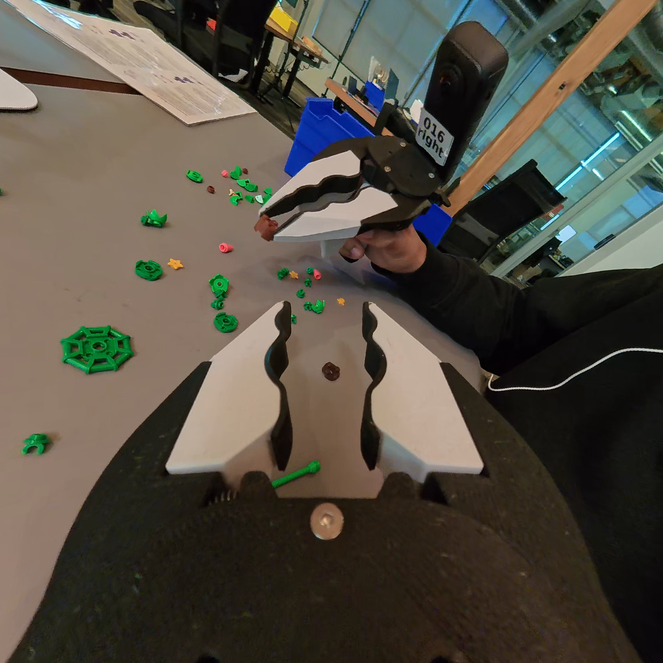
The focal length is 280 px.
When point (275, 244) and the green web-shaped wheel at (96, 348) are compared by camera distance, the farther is point (275, 244).
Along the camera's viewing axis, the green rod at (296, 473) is 0.162 m out.
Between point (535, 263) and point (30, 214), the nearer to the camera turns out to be point (30, 214).
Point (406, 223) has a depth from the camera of 0.226 m.
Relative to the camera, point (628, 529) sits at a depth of 0.203 m.
